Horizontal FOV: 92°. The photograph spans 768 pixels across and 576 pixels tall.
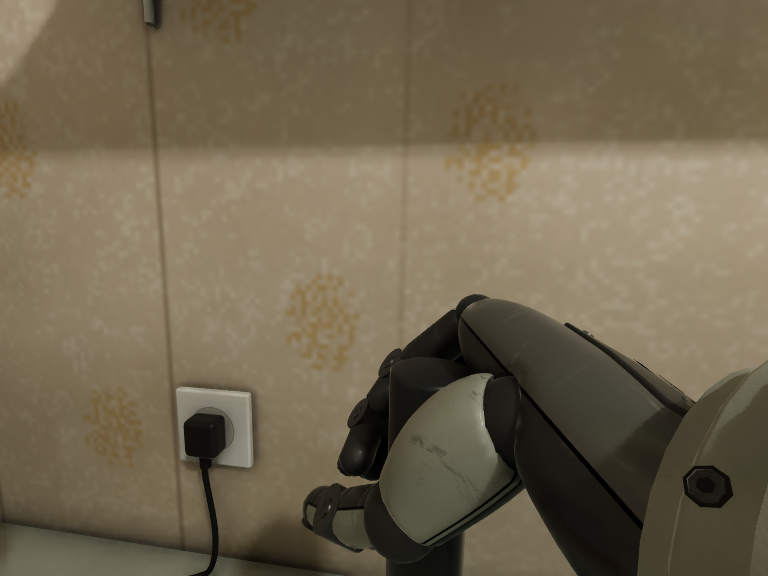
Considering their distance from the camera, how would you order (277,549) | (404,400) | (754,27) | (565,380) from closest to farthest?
(565,380), (404,400), (754,27), (277,549)

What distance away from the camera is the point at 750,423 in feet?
0.121

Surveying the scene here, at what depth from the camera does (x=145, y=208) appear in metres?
0.379

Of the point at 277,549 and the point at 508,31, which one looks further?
the point at 277,549

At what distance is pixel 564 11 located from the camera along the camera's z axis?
0.299 meters

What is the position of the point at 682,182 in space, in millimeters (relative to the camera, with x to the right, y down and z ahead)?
(247, -87, 304)

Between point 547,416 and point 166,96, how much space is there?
434 millimetres

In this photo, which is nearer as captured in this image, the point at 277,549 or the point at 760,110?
the point at 760,110

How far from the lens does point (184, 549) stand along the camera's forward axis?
0.434 metres

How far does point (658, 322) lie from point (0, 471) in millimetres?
757

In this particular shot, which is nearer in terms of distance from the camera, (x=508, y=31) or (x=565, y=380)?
(x=565, y=380)

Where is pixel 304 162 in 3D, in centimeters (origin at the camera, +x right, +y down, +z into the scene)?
(-7.5, -11.9, 34.8)

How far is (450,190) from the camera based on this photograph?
1.089ft

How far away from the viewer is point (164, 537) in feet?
1.430

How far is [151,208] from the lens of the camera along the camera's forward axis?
14.86 inches

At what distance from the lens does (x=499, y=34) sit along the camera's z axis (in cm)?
30.8

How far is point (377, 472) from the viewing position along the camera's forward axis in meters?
0.134

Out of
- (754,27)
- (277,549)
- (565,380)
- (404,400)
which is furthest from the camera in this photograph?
(277,549)

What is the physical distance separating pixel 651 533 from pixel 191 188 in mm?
415

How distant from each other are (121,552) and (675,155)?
69.4 centimetres

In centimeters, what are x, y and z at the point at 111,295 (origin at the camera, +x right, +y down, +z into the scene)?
(-29.5, 0.8, 39.9)

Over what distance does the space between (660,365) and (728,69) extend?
0.244 m

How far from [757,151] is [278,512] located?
0.559m
